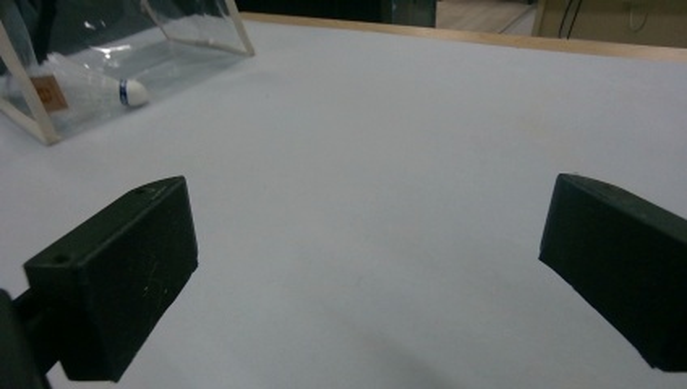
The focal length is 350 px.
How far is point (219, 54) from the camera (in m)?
0.473
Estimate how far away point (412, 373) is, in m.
0.140
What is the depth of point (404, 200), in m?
0.218
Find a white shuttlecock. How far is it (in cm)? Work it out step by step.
Pixel: (91, 91)
Endpoints: (86, 108), (98, 72)
Size in pixels = √((98 − 86)² + (108 − 72)²) = 38 px
True size ≈ 4.0 cm
Distance = focal length × true size / size in pixels = 350 × 4.0 / 38 = 36.8 cm
